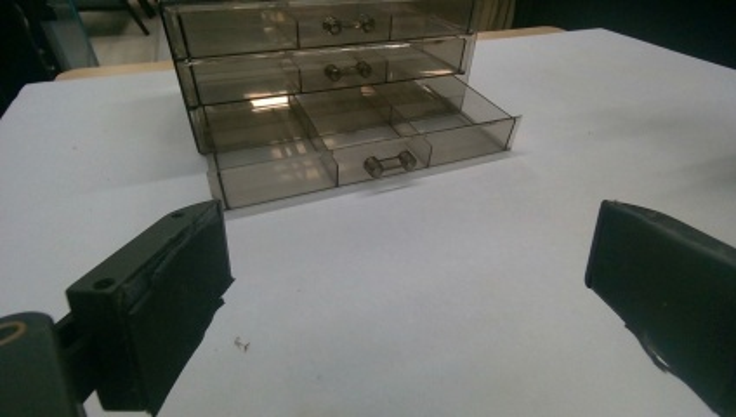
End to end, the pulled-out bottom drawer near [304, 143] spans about 23 centimetres.
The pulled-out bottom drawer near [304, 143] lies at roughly 30 centimetres from the camera.
